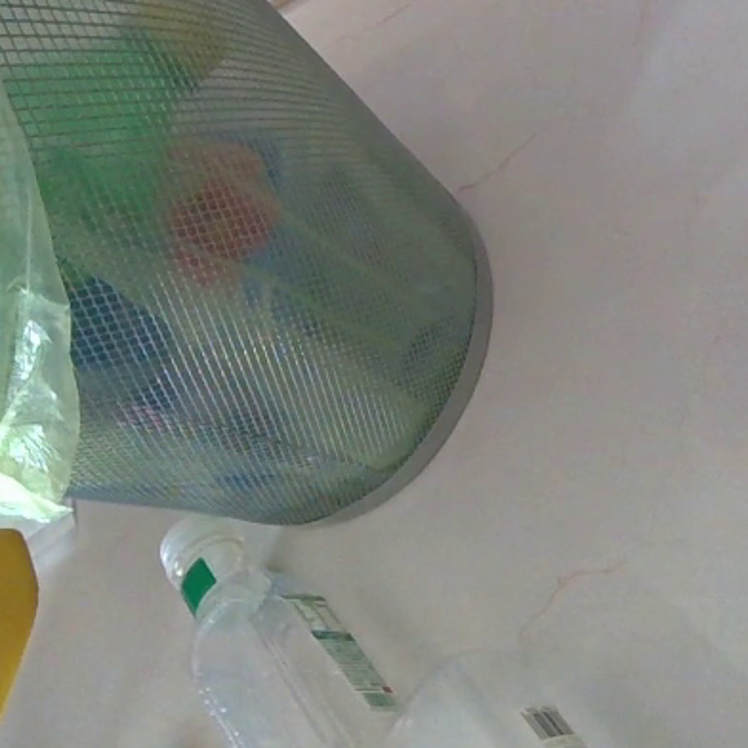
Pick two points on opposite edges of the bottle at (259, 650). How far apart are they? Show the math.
Actual span ≈ 6.5 cm
Opposite edges: (199, 694), (324, 603)
Span in the image = √((324 − 199)² + (694 − 603)²) = 155 px
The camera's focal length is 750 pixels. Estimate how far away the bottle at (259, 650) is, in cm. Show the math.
Distance = focal length × actual span ÷ span in the image = 750 × 6.5 ÷ 155 = 31.5 cm
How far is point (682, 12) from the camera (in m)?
0.37
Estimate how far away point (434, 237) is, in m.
0.34
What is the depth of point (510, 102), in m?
0.42
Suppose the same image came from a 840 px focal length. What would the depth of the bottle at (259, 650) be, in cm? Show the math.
Distance = focal length × actual span ÷ span in the image = 840 × 6.5 ÷ 155 = 35.2 cm
